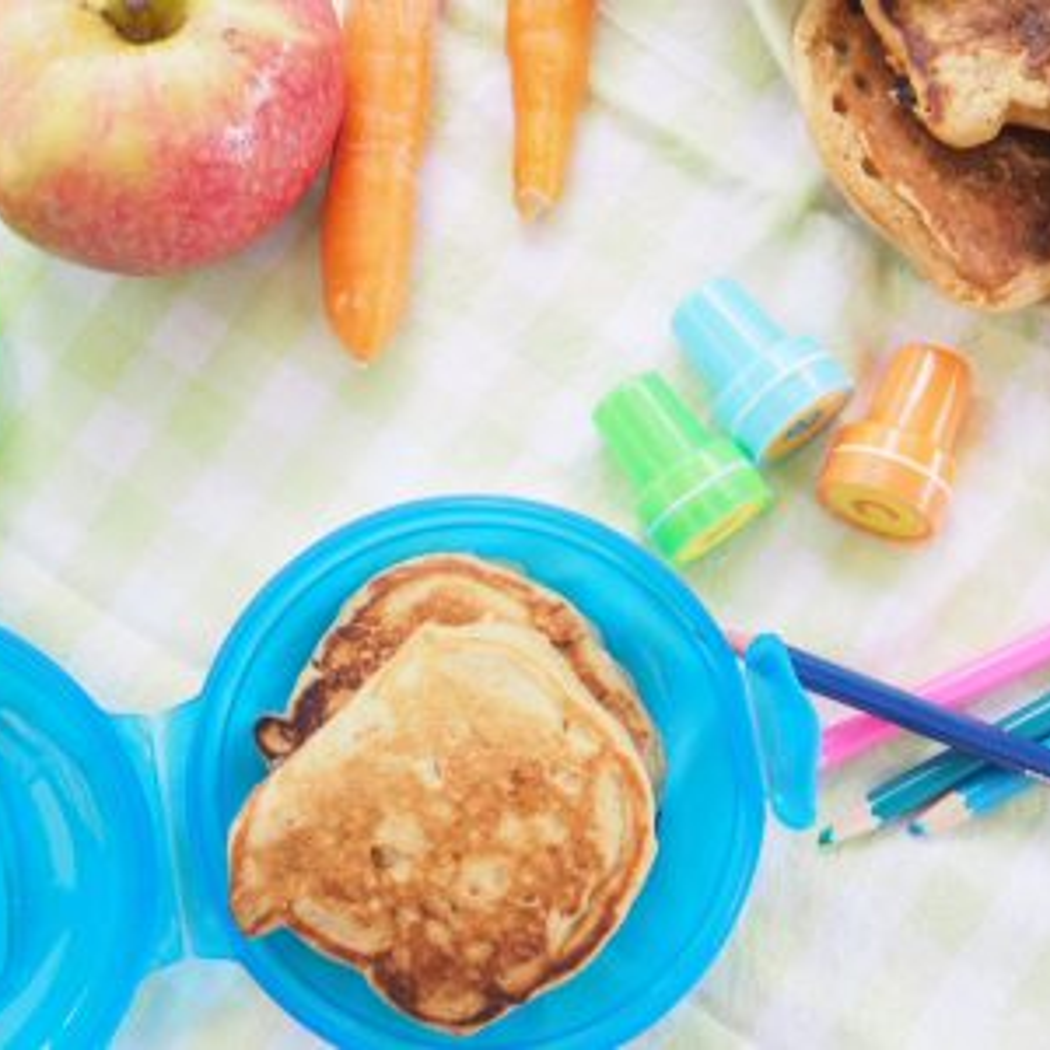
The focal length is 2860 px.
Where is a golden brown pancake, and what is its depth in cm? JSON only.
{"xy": [453, 827], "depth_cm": 60.0}
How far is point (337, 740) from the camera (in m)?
0.598
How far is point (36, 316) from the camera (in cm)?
65.0
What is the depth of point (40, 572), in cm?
64.5
